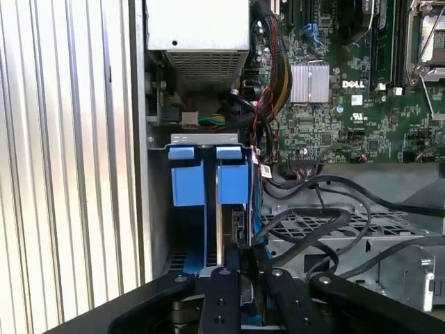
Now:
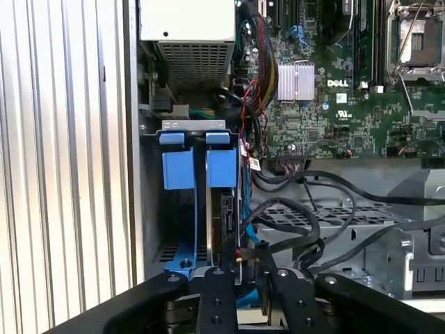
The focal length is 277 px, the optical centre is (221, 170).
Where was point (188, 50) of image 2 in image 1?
[198, 58]
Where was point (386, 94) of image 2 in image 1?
[405, 96]
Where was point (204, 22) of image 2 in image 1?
[215, 30]
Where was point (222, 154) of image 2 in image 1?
[234, 169]
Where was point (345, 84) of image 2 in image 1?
[361, 85]
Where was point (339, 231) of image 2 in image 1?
[353, 242]
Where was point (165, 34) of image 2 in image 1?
[174, 43]
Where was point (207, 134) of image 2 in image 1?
[218, 149]
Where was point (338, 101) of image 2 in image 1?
[353, 103]
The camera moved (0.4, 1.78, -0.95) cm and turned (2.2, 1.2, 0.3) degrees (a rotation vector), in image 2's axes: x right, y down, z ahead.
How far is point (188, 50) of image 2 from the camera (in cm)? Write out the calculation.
Same point in image 1: (198, 58)
Lens distortion: small
With the camera's turn undone = (198, 58) rotated by (-2.2, -1.2, -0.3) degrees = (192, 70)
Disparity in y = 70 - 50 = 20 px
Pixels from centre = 70 - 170 = -100 px
Depth = (focal length * move down - pixels from centre * move ahead) / disparity = (277 * 1.78 - (-100) * (-0.95)) / 20 = (493.06 - 95) / 20 = 398.06 / 20 = 19.9 cm
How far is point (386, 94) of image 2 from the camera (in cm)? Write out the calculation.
Same point in image 1: (405, 96)
Lens distortion: small
With the camera's turn undone = (405, 96) rotated by (-2.2, -1.2, -0.3) degrees = (395, 107)
Disparity in y = 107 - 94 = 13 px
Pixels from centre = 107 - 170 = -63 px
Depth = (focal length * move down - pixels from centre * move ahead) / disparity = (277 * 1.78 - (-63) * (-0.95)) / 13 = (493.06 - 59.85) / 13 = 433.21 / 13 = 33.3 cm
